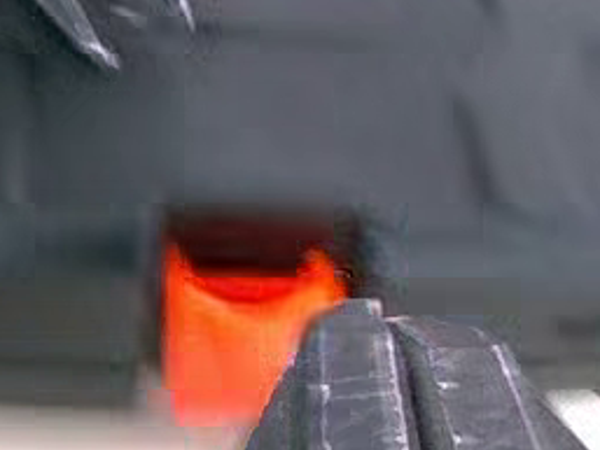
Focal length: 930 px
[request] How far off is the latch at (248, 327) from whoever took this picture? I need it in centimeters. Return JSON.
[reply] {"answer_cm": 15.4}
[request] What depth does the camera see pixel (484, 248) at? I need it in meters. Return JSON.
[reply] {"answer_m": 0.154}
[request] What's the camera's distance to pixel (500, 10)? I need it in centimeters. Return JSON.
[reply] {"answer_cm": 19.7}
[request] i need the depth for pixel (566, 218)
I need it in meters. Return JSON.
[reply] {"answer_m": 0.168}
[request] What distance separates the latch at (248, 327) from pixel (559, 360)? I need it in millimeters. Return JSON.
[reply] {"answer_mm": 59}
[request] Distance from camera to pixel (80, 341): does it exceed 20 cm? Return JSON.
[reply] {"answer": false}
